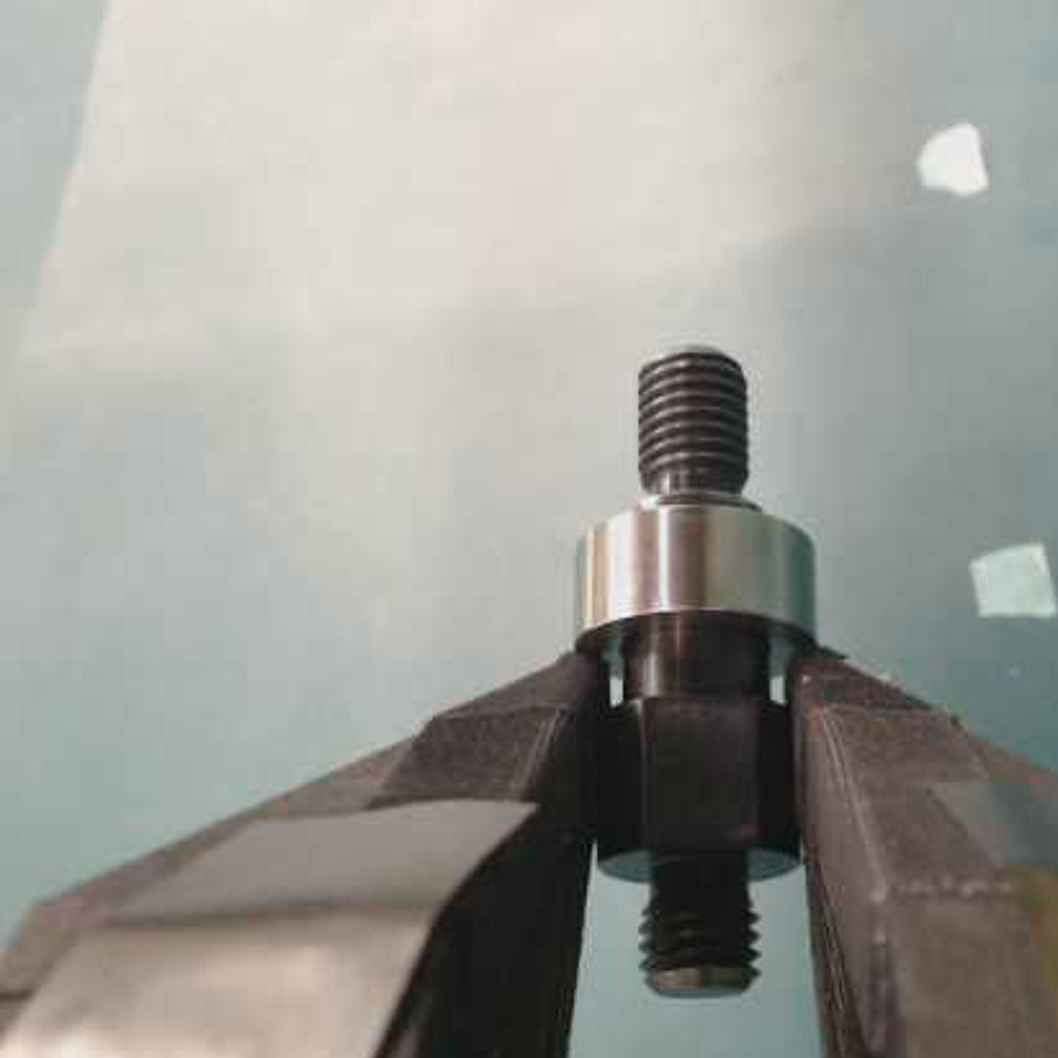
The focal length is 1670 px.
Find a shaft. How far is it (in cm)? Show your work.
Location: (693, 423)
Edge pixels: (695, 348), (695, 994)
Size in the image = 994 - 348 = 646 px
Physical size ≈ 6.2 cm
Distance from the camera = focal length · physical size / size in the image = 1670 · 6.2 / 646 = 16.0 cm
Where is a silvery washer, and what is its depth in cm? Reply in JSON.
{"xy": [693, 572], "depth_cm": 15.7}
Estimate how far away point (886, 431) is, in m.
0.226
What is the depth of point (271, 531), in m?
0.253
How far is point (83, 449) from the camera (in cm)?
26.5
